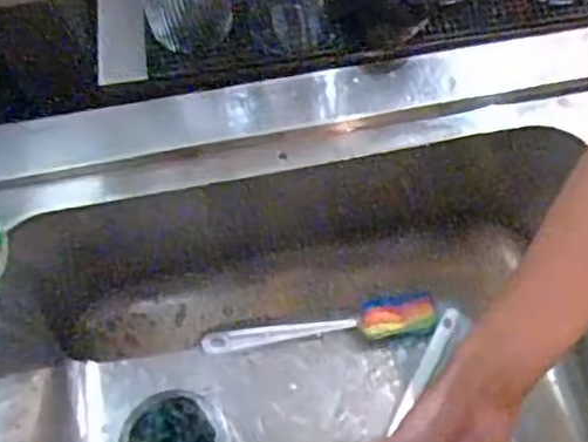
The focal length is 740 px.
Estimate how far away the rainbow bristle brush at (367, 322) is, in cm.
77.0
